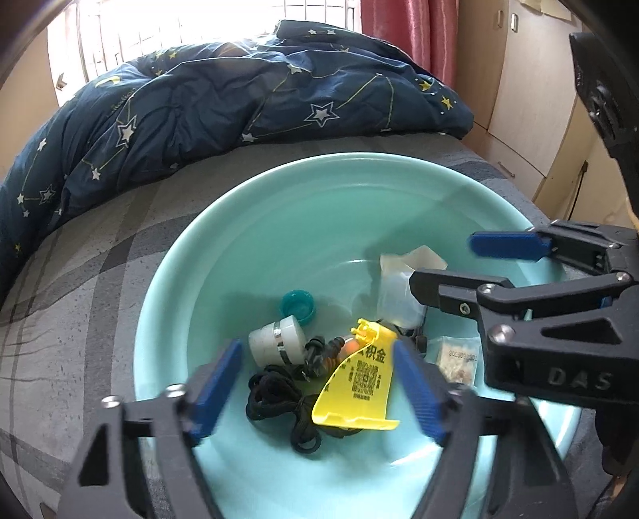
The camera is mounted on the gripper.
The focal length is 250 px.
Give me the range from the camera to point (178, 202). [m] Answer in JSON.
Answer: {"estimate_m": 0.309}
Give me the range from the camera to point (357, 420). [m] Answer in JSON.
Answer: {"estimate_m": 0.117}
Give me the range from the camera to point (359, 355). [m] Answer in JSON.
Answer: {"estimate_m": 0.147}
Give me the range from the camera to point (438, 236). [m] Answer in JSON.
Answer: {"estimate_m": 0.193}
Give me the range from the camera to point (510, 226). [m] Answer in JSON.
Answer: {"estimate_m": 0.141}
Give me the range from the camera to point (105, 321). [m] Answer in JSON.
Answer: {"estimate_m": 0.200}
